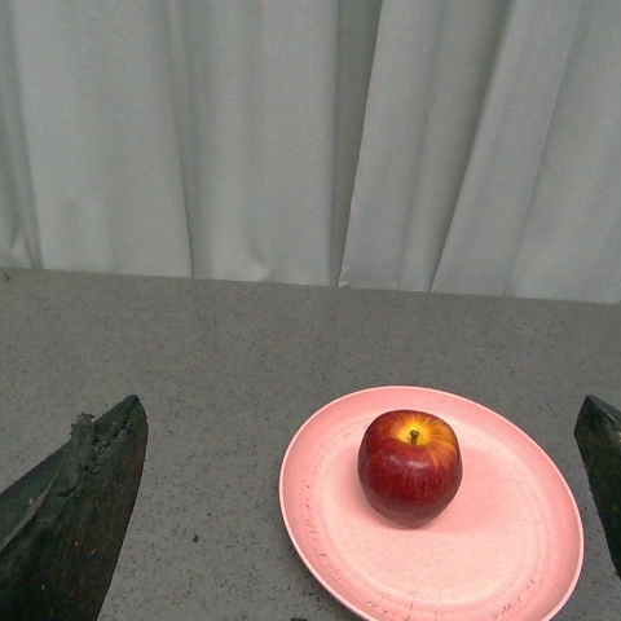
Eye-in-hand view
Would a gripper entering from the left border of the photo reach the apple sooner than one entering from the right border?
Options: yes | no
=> no
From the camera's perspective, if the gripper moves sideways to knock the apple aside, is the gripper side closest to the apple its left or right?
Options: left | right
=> right
